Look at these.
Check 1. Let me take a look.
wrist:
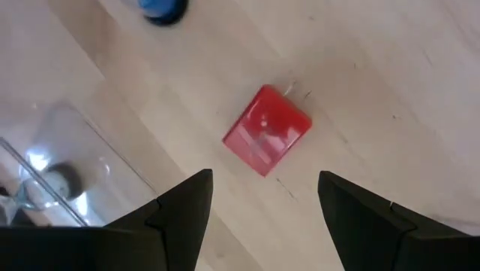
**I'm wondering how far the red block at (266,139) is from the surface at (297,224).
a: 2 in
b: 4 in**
b

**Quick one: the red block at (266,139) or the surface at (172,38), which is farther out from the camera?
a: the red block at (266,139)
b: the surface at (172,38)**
b

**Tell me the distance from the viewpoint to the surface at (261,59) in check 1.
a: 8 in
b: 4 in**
a

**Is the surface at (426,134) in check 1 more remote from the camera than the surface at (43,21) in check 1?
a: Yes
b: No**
b

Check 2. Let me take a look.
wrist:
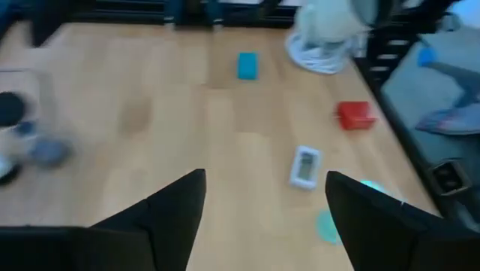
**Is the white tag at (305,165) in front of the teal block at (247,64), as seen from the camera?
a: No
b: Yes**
b

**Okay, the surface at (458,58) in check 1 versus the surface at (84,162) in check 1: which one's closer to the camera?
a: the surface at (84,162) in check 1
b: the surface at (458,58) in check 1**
b

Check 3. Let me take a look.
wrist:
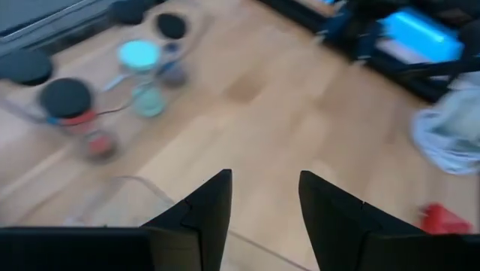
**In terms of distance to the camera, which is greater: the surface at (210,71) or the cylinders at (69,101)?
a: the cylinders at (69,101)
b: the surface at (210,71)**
b

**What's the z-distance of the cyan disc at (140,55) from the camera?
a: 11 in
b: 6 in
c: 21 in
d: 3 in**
a

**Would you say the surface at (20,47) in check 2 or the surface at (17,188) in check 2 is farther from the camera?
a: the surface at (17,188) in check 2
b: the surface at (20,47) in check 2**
b

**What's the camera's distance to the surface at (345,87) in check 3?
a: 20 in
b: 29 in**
a

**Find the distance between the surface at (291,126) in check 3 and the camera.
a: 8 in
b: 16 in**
b

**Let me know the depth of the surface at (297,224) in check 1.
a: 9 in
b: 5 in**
a

